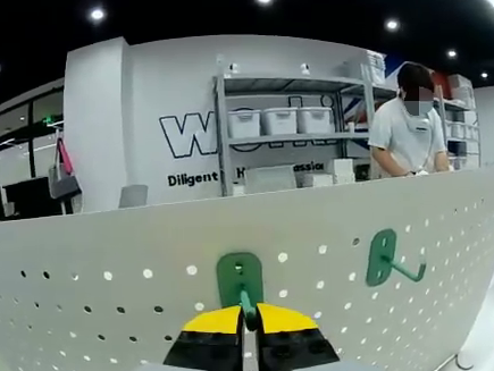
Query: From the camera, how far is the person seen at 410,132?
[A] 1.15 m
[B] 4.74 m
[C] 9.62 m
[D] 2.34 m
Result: A
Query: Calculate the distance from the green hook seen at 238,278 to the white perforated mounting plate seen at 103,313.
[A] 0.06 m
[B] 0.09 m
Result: B
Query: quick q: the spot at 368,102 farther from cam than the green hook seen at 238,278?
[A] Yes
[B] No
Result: A
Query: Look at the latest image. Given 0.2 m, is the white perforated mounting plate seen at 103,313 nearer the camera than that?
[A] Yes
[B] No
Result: A
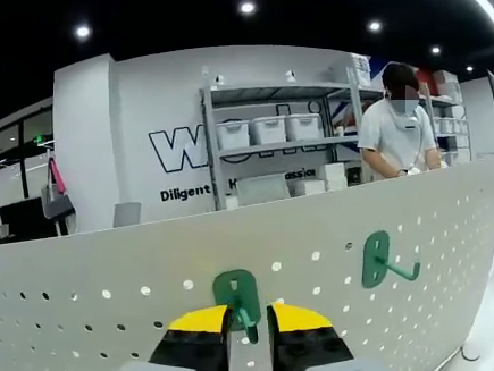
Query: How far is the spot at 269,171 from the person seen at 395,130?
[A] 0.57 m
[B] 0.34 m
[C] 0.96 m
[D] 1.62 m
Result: D
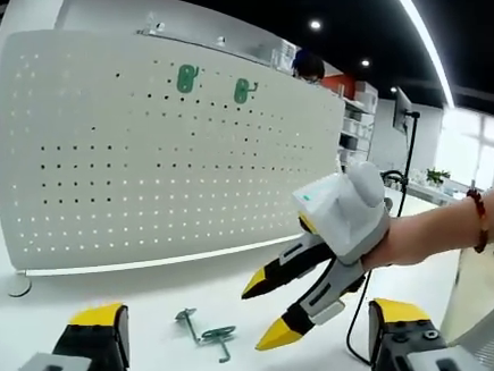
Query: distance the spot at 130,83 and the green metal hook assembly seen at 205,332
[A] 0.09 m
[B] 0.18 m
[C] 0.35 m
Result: C
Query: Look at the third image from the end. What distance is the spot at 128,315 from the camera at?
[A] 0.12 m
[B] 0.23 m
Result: A
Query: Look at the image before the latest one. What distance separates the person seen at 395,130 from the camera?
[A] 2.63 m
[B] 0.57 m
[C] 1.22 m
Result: C
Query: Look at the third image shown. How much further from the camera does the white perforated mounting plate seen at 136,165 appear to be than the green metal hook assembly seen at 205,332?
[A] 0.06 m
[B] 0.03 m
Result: A
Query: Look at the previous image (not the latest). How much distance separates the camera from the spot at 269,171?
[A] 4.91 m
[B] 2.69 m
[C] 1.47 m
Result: B
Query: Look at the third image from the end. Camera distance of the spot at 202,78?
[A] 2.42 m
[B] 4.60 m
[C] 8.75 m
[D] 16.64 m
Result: A
